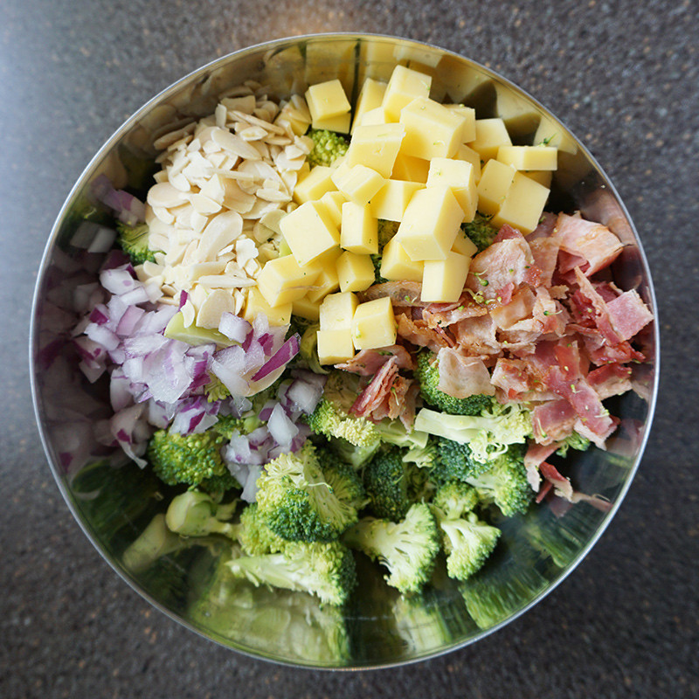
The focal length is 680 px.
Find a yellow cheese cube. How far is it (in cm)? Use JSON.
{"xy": [430, 224], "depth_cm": 26.1}
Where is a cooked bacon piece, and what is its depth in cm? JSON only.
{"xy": [377, 360], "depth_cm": 29.0}
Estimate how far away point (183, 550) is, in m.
0.319
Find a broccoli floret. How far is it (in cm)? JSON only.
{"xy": [303, 570], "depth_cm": 31.3}
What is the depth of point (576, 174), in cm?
29.5
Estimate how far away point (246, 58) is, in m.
0.288
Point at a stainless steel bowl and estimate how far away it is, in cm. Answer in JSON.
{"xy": [140, 493], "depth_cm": 31.9}
